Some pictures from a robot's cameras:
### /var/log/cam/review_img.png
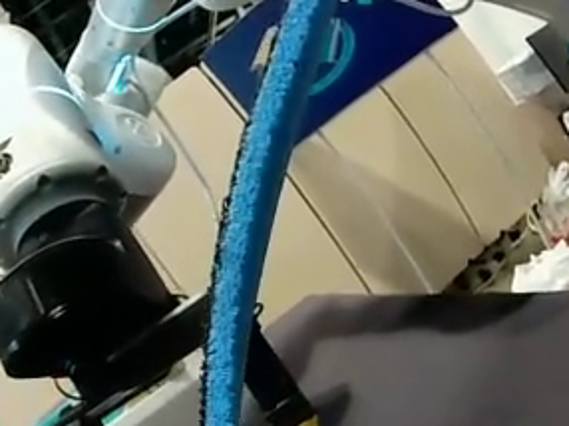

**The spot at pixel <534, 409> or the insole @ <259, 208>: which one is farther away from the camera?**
The spot at pixel <534, 409>.

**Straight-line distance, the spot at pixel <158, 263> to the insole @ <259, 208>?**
2.144 m.

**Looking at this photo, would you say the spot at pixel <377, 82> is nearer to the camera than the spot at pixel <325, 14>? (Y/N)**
N.

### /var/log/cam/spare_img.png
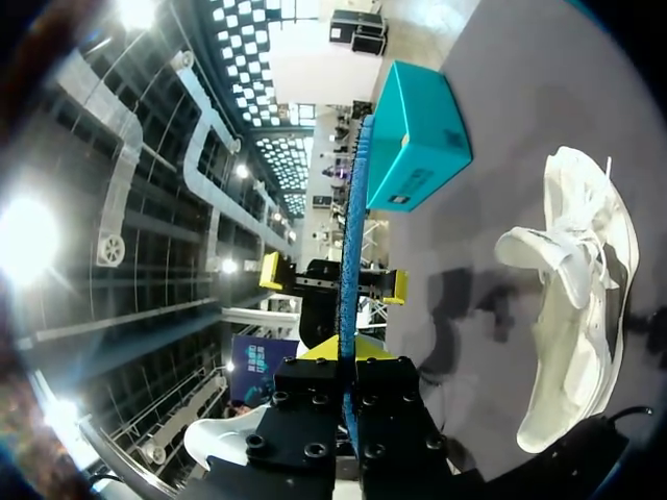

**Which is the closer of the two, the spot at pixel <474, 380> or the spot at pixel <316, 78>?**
The spot at pixel <474, 380>.

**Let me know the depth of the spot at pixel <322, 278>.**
0.246 m.

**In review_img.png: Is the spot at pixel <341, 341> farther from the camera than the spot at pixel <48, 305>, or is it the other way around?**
The spot at pixel <341, 341>.

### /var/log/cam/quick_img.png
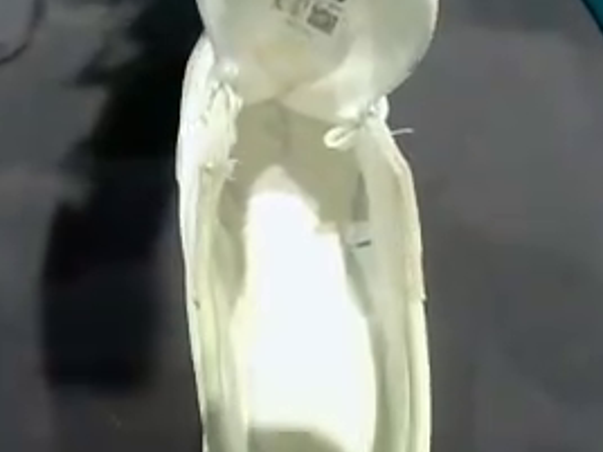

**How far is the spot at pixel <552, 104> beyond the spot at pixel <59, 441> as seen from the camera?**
0.108 m.

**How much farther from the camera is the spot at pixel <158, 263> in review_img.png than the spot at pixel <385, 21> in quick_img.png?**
1.973 m.

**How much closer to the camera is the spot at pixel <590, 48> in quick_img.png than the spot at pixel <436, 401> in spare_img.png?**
0.079 m.

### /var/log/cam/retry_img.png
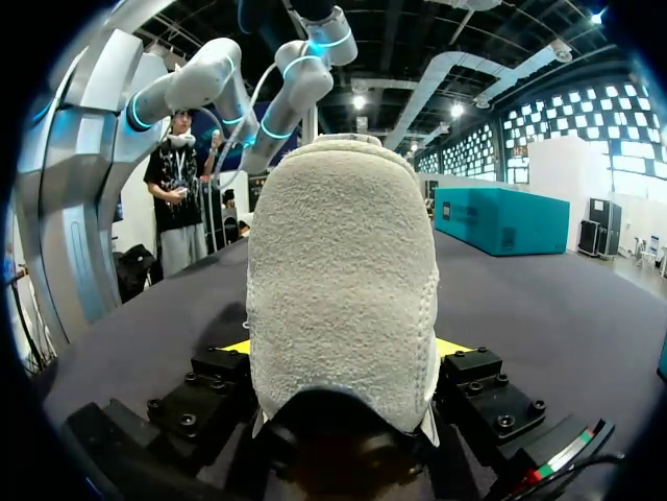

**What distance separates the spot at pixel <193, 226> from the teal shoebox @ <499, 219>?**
1.567 m.

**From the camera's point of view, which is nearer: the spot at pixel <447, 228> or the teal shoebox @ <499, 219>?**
The teal shoebox @ <499, 219>.

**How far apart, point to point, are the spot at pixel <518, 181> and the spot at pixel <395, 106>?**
4.372 m.

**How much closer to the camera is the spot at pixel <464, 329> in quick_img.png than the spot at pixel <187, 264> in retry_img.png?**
0.934 m.

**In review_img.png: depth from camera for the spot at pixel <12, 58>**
0.231 m.

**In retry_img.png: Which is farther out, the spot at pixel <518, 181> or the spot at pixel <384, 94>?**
The spot at pixel <384, 94>.

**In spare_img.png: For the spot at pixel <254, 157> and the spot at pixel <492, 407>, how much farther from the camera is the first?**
6.795 m.

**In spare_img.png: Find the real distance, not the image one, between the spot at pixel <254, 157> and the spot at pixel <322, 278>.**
8.464 m.

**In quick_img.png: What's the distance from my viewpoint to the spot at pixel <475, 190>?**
0.264 m.

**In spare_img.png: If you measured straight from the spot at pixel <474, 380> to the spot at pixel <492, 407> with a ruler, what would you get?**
0.071 m.

